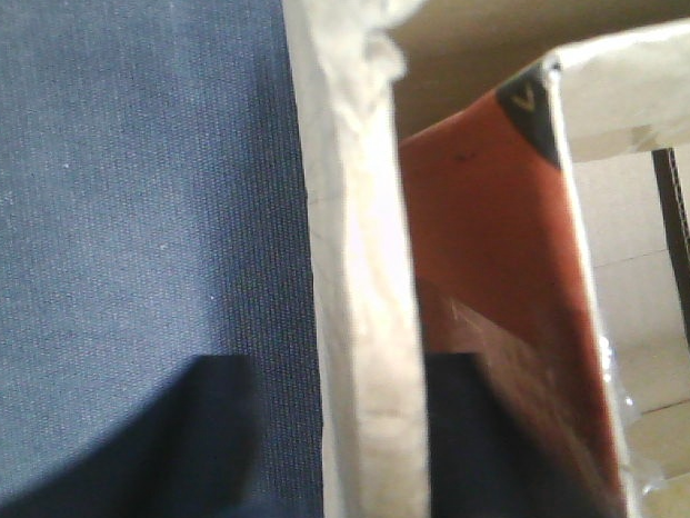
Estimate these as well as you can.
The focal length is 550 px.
Q: Please determine whether the orange panel at pixel column 486, row 270 is closer to the camera than pixel column 202, row 352. Reply YES or NO.
A: YES
Q: Pixel column 12, row 116 to the orange panel at pixel column 486, row 270, how far? Use centimeters. Just the number.
A: 21.3
Q: Depth-wise, pixel column 526, row 175 or pixel column 609, row 241: which comes first?
A: pixel column 526, row 175
Q: Tell me the distance from the viewpoint to pixel column 358, row 302. Use centimeters. Just the number.
A: 6.5
Q: Distance of pixel column 579, row 173 from the lens? Use centimeters. Just the number.
A: 24.4
Q: Say the depth of pixel column 12, row 116. Use centimeters. Just the number.
A: 23.1
